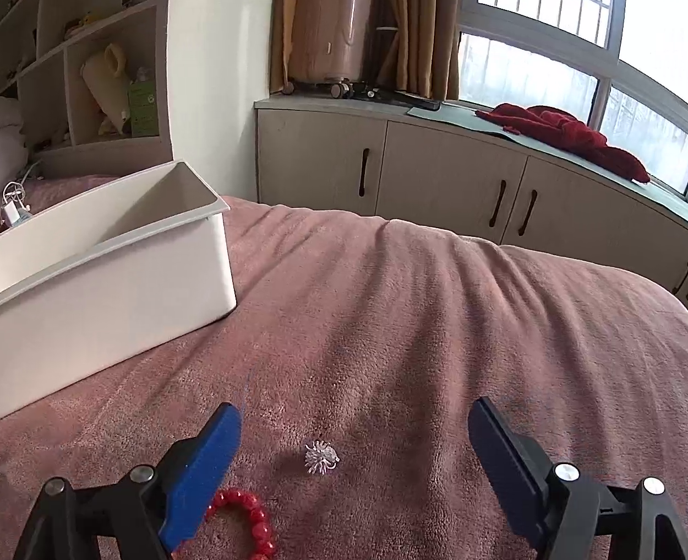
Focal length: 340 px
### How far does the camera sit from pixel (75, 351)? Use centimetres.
Close to 18.8cm.

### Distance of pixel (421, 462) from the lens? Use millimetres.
Pixel (421, 462) sits about 163mm away.

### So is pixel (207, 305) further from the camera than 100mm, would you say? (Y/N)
Y.

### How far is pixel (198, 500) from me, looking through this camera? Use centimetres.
It's 7.2cm away.

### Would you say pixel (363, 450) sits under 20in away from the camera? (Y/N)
Y.

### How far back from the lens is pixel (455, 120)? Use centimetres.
It's about 78.8cm away.

